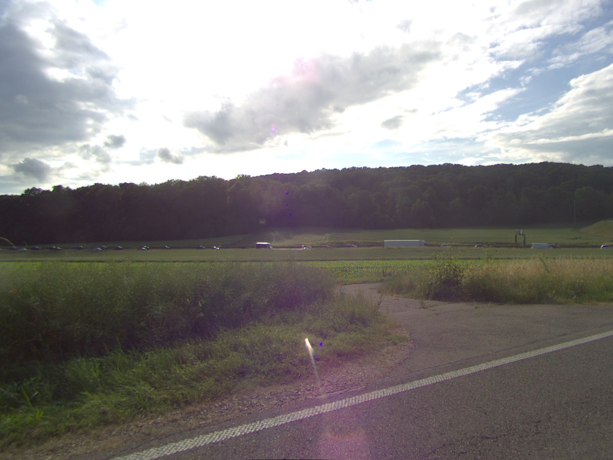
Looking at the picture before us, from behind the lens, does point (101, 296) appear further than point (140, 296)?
No

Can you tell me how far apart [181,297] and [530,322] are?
6050 millimetres

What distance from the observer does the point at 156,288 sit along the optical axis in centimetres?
552

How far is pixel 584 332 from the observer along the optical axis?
239 inches

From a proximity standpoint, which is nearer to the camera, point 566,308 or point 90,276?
point 90,276

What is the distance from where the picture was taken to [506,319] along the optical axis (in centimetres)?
721

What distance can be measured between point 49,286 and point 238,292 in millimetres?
2930

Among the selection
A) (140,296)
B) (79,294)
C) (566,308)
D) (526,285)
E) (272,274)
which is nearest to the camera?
(79,294)

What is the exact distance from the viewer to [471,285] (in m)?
12.0

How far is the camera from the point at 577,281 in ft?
37.5

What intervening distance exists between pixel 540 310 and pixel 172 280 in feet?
24.4

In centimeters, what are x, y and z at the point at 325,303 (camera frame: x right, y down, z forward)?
(38, 148, 796)

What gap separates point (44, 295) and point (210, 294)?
227cm

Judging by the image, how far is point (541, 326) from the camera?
6443 millimetres

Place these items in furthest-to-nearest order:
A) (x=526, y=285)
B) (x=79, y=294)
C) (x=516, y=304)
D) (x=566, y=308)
1. (x=526, y=285)
2. (x=516, y=304)
3. (x=566, y=308)
4. (x=79, y=294)

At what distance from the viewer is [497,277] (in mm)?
11783

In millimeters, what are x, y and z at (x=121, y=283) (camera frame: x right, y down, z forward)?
(-2350, 644, 4694)

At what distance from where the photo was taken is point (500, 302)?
32.5 ft

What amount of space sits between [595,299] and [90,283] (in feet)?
37.0

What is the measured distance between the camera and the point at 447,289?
1208cm

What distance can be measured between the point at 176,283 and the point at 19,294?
6.16 ft

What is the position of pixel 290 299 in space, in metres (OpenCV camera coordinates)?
(-0.37, 1.49, 8.36)

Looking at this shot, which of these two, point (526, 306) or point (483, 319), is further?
point (526, 306)
